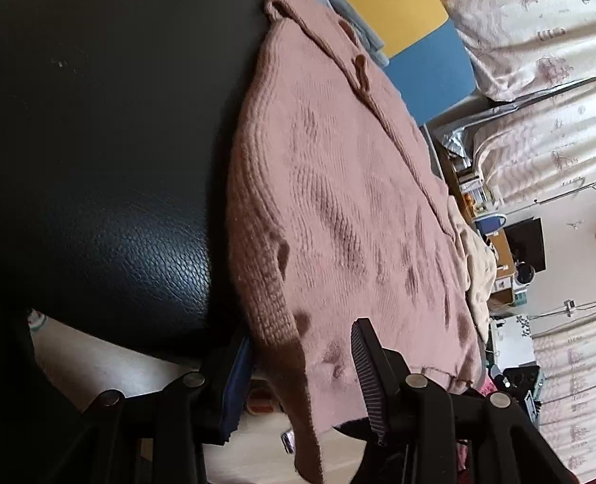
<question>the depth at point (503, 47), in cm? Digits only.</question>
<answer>84.0</answer>
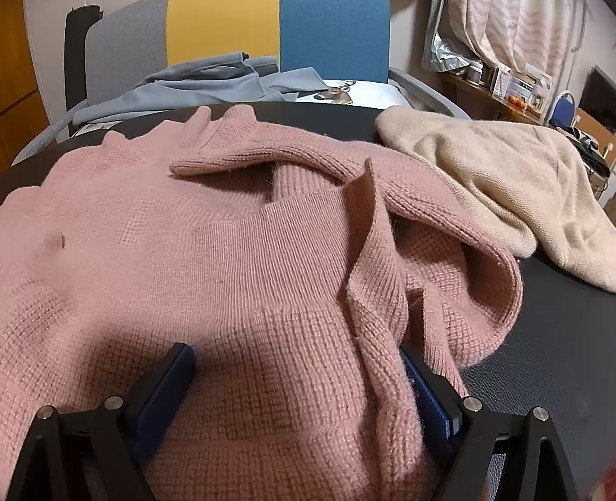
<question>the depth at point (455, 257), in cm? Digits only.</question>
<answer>13.0</answer>
